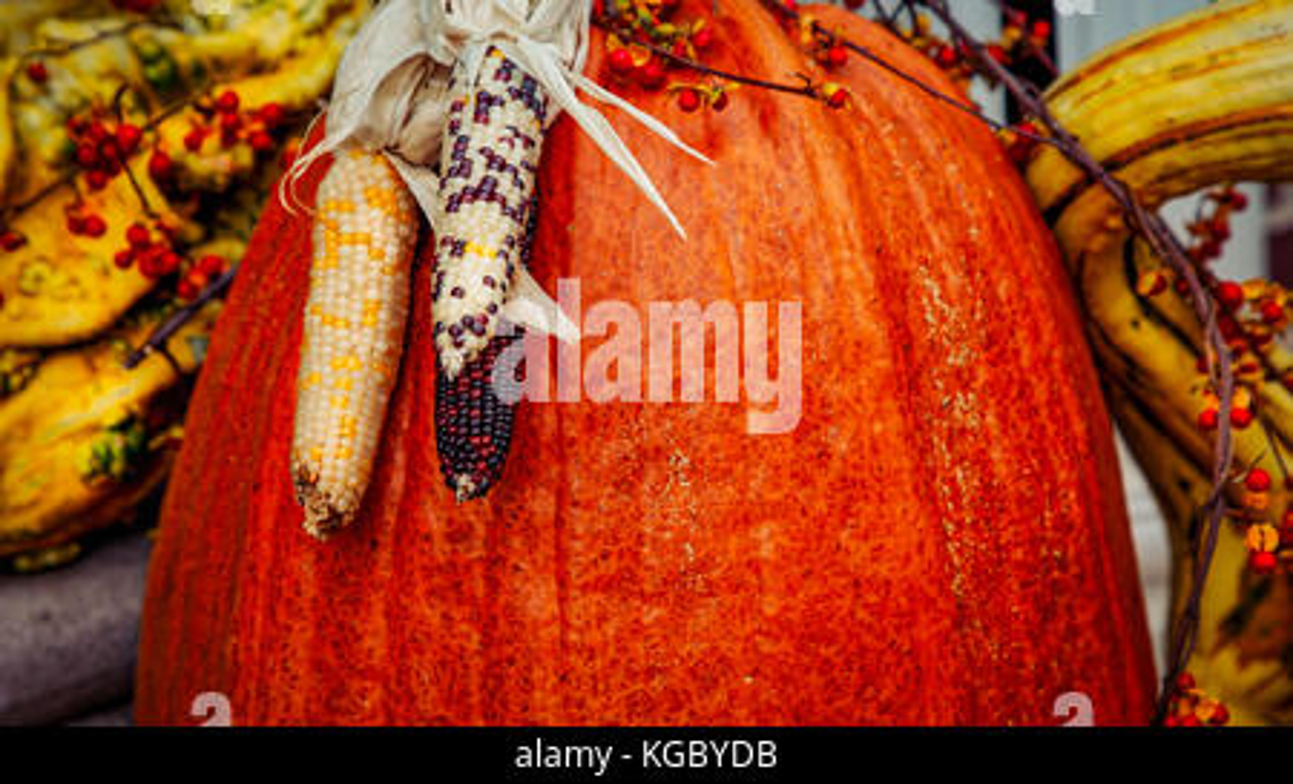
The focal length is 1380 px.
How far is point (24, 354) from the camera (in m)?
0.666
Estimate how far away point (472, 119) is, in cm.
49.0
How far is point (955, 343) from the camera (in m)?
0.553
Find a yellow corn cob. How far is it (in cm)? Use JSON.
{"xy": [351, 334], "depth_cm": 49.6}
